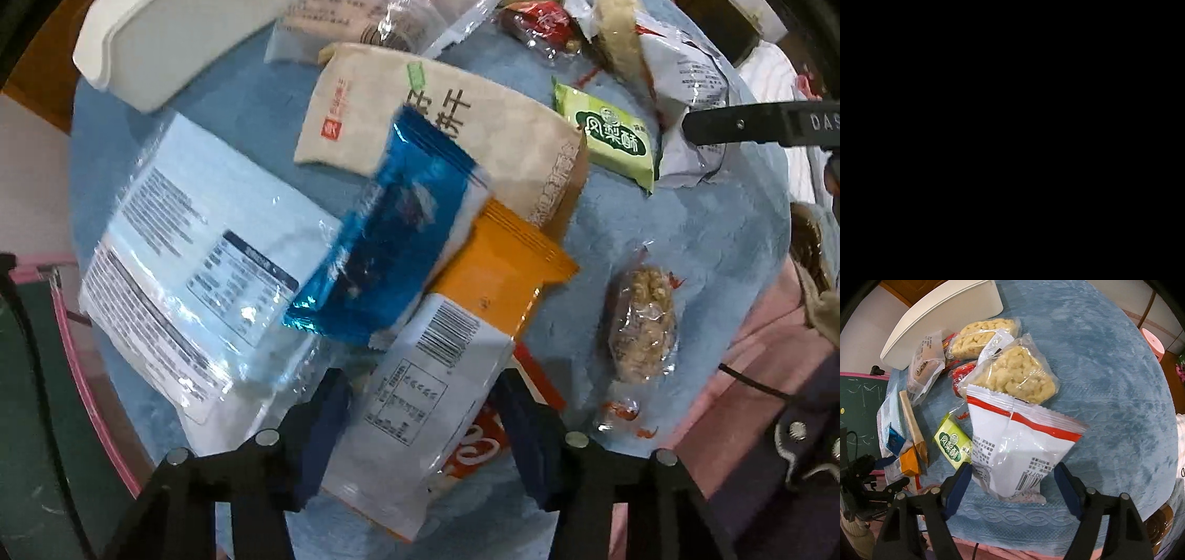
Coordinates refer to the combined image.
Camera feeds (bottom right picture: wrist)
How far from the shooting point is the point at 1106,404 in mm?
116

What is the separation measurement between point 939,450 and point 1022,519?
0.14m

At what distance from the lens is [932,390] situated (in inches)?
7.13

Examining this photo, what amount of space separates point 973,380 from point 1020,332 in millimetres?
104

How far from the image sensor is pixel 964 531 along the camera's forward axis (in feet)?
0.47

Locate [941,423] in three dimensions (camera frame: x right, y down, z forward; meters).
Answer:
(-0.090, -0.005, 0.150)

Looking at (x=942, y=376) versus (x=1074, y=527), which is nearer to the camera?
(x=1074, y=527)

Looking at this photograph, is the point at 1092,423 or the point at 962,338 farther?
the point at 962,338

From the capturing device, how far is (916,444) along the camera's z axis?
5.21 inches

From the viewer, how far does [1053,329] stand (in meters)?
0.14

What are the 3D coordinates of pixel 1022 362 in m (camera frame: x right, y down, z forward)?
(0.008, -0.054, 0.099)

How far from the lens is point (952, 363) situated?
161mm

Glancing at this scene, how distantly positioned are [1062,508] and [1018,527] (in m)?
0.06

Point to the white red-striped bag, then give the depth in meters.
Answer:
(1021, 444), 0.081 meters

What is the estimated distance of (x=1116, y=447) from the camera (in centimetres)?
10.8

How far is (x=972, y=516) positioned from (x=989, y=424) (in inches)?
5.52

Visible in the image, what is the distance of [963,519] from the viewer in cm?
14.5

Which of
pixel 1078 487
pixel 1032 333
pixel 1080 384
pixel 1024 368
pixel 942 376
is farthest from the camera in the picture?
pixel 942 376
